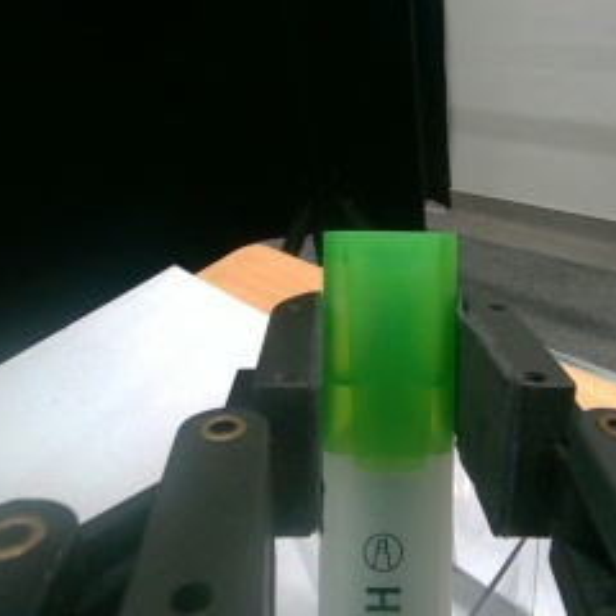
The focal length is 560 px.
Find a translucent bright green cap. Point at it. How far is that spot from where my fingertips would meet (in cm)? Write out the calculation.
Where the fingertips would meet: pixel (382, 340), depth ≈ 11.2 cm
Translucent bright green cap: pixel (388, 268), depth ≈ 9.1 cm
Ahead = object depth - fingertip depth = 9.1 - 11.2 = -2.1 cm
Right of the fingertips ≈ -0.1 cm
Down from the fingertips ≈ -1.3 cm
Straight-line distance = sqrt(ahead^2 + right^2 + down^2) = sqrt((-2.1)^2 + (-0.1)^2 + (-1.3)^2) = 2.5 cm
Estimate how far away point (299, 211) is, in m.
1.50
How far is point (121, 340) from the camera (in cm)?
48.5
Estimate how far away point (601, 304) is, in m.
1.44
